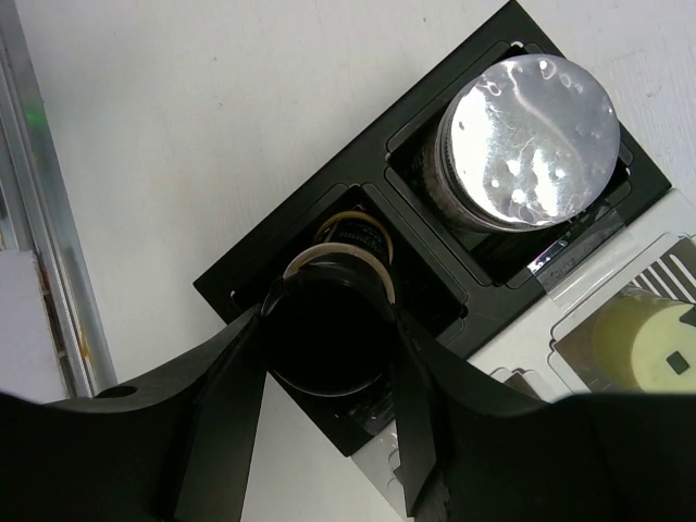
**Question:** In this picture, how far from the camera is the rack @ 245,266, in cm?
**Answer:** Around 19 centimeters.

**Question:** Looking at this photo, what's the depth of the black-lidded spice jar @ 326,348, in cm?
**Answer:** Depth: 13 centimeters.

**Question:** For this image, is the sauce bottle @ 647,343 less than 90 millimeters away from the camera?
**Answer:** no

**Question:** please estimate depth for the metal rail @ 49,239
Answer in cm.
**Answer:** 33 centimeters from the camera.

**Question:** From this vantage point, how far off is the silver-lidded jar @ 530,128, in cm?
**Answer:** It's roughly 14 centimeters from the lens.

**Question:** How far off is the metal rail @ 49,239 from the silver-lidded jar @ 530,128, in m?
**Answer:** approx 0.35 meters

